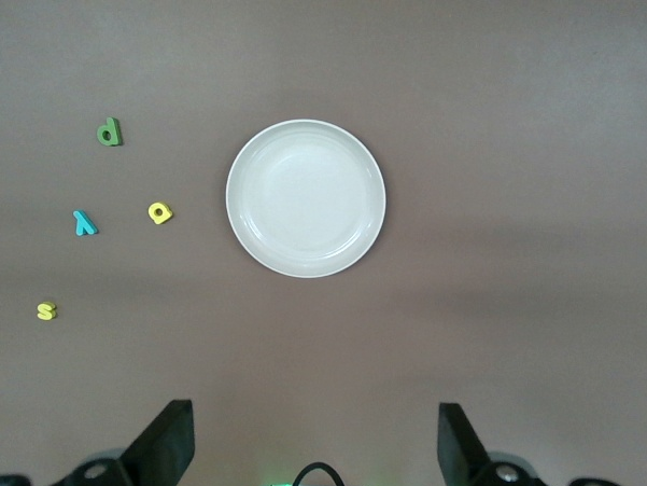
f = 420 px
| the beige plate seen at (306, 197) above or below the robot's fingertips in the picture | above |
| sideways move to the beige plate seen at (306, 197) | left 1.5 inches |
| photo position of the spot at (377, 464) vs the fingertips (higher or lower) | lower |
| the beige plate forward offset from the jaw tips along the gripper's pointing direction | 15.2 inches |
